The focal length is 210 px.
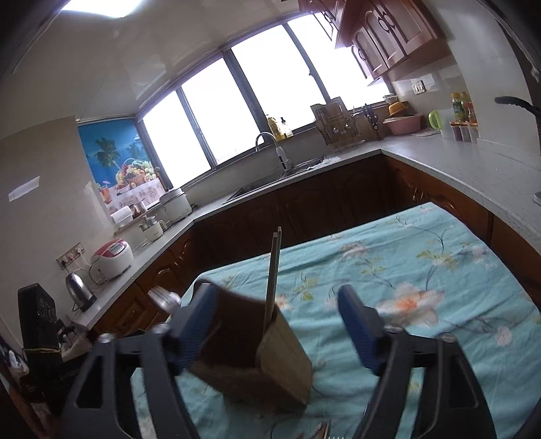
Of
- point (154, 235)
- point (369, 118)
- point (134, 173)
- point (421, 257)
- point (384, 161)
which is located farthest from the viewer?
point (134, 173)

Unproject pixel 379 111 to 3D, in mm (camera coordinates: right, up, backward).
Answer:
(825, 944, -1294)

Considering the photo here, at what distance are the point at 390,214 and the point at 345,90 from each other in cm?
120.9

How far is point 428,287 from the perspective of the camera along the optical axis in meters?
0.256

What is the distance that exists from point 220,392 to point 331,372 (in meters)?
0.171

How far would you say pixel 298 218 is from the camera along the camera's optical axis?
4.492 ft

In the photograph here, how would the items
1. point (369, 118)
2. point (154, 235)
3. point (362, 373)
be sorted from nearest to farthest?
point (362, 373) < point (369, 118) < point (154, 235)

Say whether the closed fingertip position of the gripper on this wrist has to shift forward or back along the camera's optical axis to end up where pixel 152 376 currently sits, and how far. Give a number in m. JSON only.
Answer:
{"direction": "back", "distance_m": 0.082}

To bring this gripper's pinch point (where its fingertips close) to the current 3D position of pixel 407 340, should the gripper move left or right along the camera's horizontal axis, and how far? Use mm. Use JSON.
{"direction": "right", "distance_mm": 53}

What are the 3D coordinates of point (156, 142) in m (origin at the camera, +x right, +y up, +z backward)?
(-1.415, 1.061, -2.027)

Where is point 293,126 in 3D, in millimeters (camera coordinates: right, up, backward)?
(170, 963, -1740)

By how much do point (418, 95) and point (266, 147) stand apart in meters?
1.375

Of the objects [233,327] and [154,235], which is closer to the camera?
[233,327]

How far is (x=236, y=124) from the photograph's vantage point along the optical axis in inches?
72.37

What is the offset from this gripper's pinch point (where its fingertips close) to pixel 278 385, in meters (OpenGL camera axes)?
(0.002, -0.111, -0.031)

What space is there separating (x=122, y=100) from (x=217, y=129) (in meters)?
1.153

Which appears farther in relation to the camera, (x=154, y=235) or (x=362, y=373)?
(x=154, y=235)

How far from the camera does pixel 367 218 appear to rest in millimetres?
1272

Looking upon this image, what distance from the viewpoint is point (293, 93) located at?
160.7cm

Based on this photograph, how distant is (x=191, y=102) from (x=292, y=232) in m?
1.746

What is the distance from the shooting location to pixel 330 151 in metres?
1.612

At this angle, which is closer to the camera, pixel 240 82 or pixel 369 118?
pixel 369 118

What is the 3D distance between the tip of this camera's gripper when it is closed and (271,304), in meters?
0.063

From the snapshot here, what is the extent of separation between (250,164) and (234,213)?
634mm

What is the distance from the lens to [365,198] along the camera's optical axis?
3.977 ft

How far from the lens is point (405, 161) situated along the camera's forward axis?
0.729m

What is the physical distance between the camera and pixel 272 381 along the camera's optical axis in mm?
156
